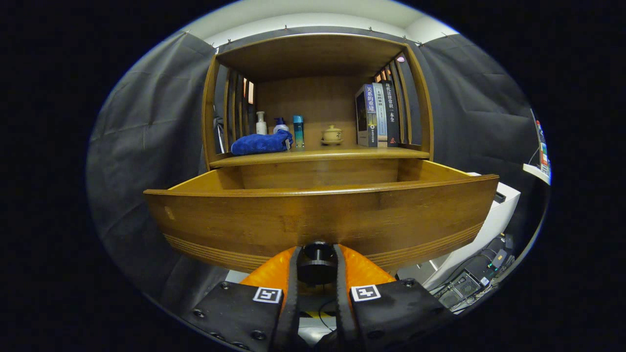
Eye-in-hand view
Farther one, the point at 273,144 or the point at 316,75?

The point at 316,75.

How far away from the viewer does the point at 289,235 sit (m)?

0.151 metres.

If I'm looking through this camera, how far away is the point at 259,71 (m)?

0.448 metres.

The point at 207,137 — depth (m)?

0.339 metres.

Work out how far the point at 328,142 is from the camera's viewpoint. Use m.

0.602 metres.

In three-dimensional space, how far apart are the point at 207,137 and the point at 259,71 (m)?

0.381 metres.

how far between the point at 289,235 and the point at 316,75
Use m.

0.723 metres.

